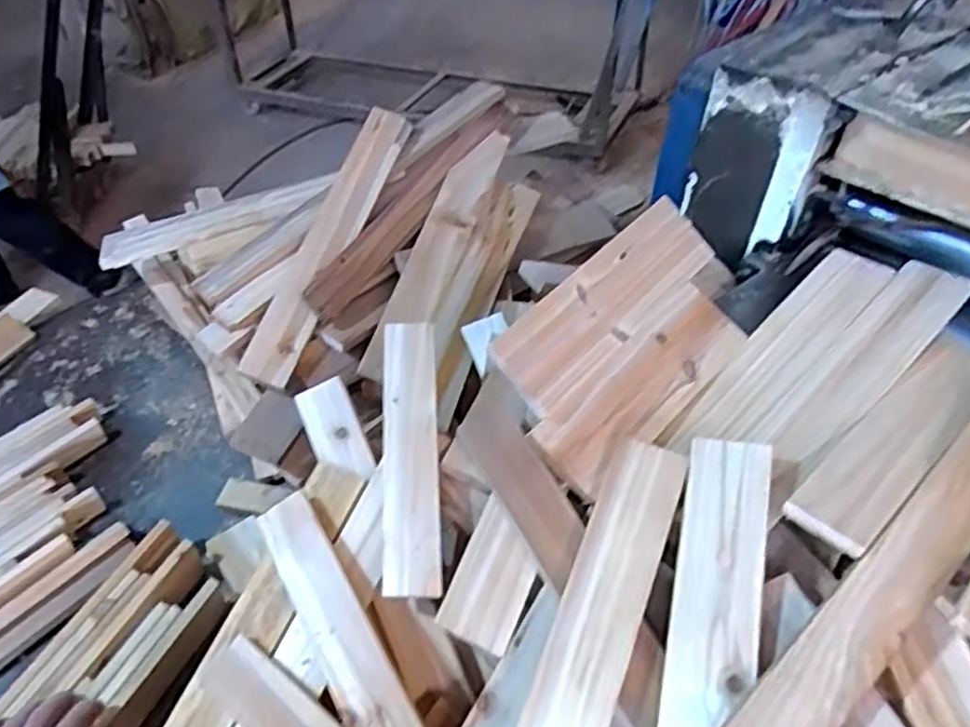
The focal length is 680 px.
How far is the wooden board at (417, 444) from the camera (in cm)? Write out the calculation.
Opposite edges: (413, 322), (411, 598)
Physical size ≈ 24.9 cm
Apparent size = √((413 − 411)² + (598 − 322)²) = 276 px
Distance from the camera = focal length × physical size / apparent size = 680 × 24.9 / 276 = 61.3 cm
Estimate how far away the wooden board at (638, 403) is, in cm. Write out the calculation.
Opposite edges: (555, 472), (725, 315)
Physical size ≈ 21.1 cm
Apparent size = √((725 − 555)² + (472 − 315)²) = 231 px
Distance from the camera = focal length × physical size / apparent size = 680 × 21.1 / 231 = 62.1 cm
